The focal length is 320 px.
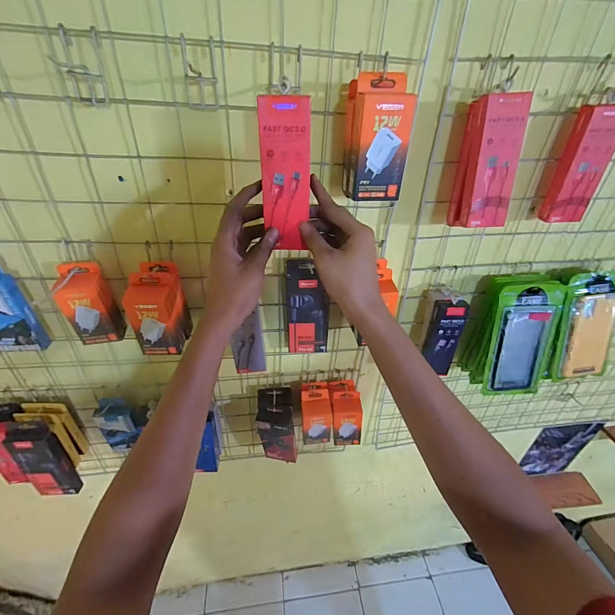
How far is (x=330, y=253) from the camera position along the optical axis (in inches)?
12.70

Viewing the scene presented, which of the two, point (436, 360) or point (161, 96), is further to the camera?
point (436, 360)

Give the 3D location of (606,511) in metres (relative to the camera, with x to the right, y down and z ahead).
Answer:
(1.375, 0.940, 1.468)

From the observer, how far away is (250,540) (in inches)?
43.38

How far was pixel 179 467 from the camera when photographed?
32.2 centimetres

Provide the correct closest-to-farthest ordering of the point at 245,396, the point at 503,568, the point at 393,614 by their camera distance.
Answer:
the point at 503,568, the point at 245,396, the point at 393,614

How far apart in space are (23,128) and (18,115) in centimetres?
1.3

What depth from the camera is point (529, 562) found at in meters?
0.269

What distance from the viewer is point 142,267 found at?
0.461 meters

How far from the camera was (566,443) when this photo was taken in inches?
39.14

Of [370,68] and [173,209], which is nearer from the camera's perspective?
[370,68]

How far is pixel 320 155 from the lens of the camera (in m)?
0.428

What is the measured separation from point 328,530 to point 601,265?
1122 mm

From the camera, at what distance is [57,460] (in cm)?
57.0

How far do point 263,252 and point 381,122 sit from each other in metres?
0.185

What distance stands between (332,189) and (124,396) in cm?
53.0

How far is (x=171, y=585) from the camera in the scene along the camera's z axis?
1.202 m

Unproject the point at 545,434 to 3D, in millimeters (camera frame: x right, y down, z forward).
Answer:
(714, 383, 957)

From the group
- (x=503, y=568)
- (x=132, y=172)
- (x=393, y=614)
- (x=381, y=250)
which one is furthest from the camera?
(x=393, y=614)

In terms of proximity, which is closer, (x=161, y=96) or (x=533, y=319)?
(x=161, y=96)

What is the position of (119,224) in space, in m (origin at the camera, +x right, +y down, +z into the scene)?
(-0.259, -0.114, 0.440)

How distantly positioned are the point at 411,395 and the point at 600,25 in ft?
1.622

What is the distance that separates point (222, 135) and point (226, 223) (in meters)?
0.136
